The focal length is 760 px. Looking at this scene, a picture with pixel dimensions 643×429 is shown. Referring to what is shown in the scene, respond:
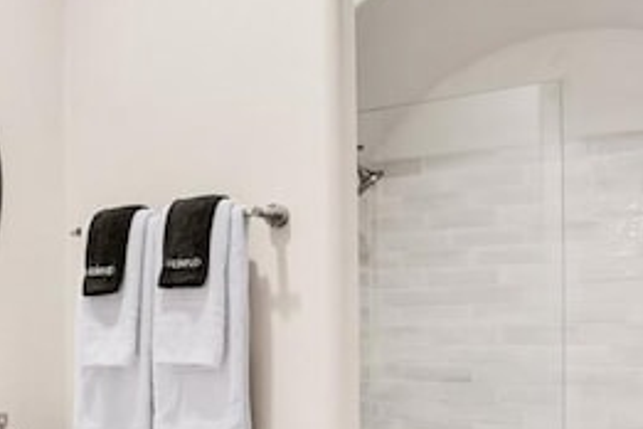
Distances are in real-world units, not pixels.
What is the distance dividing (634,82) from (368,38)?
0.91 metres

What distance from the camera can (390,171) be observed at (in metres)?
3.00

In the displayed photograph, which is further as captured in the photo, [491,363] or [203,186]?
[491,363]

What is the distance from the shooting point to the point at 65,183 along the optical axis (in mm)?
1802

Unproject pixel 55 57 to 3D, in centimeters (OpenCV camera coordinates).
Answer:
(-64, -37, 183)

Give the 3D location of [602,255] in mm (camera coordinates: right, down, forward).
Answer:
(964, 160, 2781)

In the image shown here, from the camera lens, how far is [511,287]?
280cm

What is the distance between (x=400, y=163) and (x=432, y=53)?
41cm

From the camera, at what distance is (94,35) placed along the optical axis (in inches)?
71.6

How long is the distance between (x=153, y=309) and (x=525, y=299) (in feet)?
5.46

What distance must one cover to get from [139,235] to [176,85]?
0.35 meters

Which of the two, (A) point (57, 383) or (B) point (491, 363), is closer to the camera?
(A) point (57, 383)

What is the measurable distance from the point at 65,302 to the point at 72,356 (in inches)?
5.2

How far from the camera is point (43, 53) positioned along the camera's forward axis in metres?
1.81

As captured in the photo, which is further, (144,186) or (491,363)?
(491,363)

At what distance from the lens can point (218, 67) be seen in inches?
63.9

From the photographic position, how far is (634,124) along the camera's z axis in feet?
9.15

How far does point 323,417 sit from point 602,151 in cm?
181

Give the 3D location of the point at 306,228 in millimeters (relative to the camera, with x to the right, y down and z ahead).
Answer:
(-33, 31, 1475)

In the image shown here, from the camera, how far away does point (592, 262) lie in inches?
110

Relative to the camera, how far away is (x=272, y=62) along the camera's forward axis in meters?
1.56
